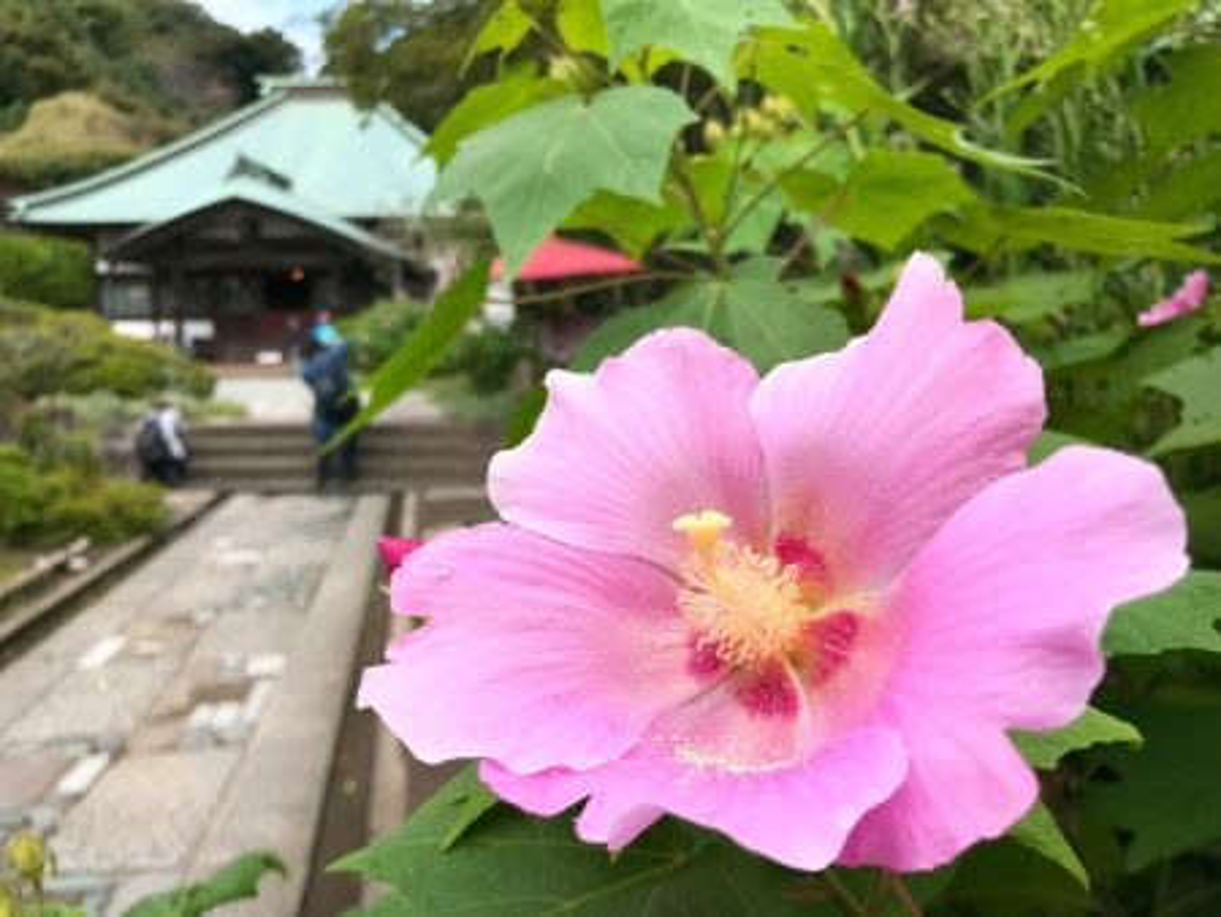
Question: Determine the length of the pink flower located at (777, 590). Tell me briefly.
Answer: End to end, the pink flower located at (777, 590) spans about 0.112 m.

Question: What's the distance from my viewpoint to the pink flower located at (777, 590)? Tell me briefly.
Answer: Looking through the camera, the pink flower located at (777, 590) is about 0.262 m away.

